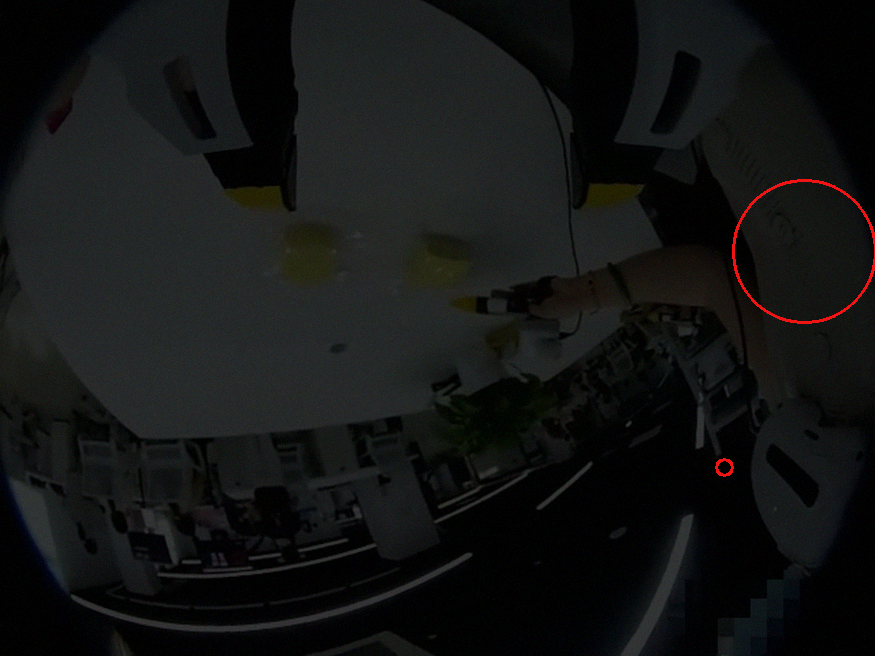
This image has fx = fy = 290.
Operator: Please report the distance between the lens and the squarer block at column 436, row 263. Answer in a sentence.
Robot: It's roughly 427 mm from the lens.
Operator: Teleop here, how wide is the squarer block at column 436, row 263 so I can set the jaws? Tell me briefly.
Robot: 99 mm
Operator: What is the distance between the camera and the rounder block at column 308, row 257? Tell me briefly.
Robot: Approximately 327 mm.
